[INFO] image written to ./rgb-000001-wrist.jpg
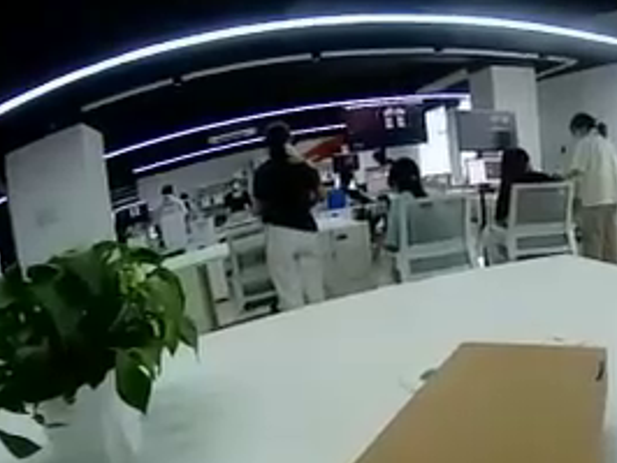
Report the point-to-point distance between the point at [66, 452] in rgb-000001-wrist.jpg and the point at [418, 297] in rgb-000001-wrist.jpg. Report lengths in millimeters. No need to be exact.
786 mm.
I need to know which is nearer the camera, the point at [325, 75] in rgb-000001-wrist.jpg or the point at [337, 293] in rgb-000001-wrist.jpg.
The point at [337, 293] in rgb-000001-wrist.jpg.
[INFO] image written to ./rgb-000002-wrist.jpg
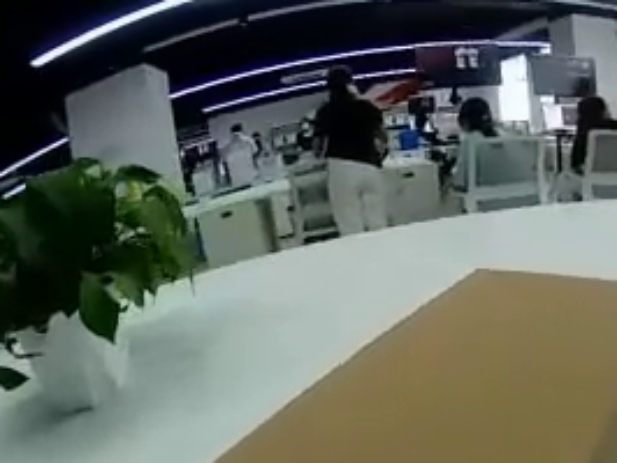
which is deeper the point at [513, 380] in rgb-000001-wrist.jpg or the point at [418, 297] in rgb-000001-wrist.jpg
The point at [418, 297] in rgb-000001-wrist.jpg.
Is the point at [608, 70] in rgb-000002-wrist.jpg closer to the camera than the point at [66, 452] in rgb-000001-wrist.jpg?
Nope.
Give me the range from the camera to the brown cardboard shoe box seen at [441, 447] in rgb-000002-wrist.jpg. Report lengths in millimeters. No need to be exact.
173 mm.
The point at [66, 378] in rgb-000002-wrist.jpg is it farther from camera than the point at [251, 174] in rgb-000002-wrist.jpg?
Nope.
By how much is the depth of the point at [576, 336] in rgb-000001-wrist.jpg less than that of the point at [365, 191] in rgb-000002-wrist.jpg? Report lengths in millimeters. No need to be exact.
2210 mm.
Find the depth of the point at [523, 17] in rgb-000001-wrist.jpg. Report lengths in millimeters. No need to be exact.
4276 mm.
